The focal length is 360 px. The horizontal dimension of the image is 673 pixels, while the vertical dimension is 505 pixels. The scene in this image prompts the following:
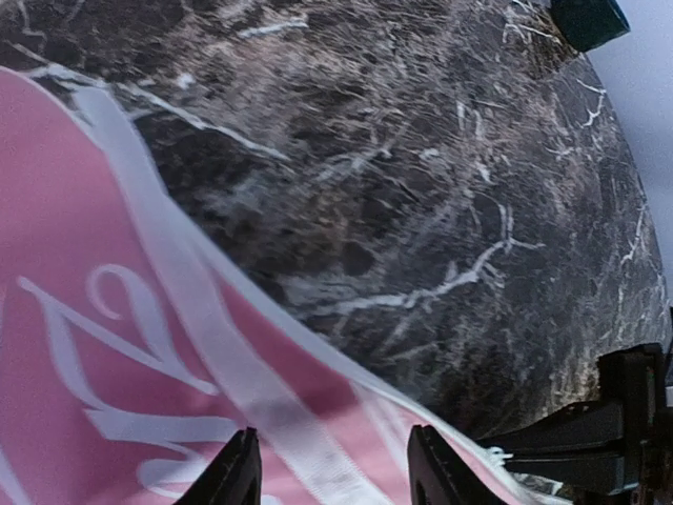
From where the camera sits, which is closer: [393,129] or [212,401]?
[212,401]

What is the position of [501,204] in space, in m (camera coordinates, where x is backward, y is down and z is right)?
(-0.218, -0.032, 0.114)

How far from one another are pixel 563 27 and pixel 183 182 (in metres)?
0.498

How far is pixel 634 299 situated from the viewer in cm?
31.6

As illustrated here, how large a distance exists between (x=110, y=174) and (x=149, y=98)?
4.2 cm

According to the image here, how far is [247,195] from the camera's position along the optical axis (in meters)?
0.150

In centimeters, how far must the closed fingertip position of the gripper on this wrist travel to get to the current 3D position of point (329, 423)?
4.5

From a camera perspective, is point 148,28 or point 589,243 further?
point 589,243

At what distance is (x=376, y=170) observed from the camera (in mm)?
180

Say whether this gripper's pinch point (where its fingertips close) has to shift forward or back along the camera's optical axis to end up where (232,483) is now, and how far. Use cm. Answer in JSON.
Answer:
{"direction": "back", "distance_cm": 2.8}

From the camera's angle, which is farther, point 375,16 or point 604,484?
point 375,16

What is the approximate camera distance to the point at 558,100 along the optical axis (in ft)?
0.952

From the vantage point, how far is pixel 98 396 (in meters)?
0.105

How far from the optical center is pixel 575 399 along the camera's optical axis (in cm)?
23.6

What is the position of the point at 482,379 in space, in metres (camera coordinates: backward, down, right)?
(-0.192, 0.074, 0.092)

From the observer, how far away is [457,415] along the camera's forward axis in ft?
0.594

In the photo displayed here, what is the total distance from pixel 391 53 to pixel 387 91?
3.3 centimetres

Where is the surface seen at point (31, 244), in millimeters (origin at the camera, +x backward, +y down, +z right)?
(-104, -3, -111)

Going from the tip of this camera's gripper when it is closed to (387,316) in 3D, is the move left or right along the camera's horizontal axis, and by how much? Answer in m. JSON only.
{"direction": "right", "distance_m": 0.026}

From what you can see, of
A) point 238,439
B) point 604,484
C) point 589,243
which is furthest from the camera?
point 589,243

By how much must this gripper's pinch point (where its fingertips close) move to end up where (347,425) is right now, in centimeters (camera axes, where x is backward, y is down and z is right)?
(-4.5, 1.7, 0.6)

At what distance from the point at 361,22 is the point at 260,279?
168 mm

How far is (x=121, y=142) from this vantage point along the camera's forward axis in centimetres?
12.5

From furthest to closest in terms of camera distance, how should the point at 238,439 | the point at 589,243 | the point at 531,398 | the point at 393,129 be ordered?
1. the point at 589,243
2. the point at 531,398
3. the point at 393,129
4. the point at 238,439

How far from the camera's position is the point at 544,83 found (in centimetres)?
28.2

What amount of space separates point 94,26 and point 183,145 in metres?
0.086
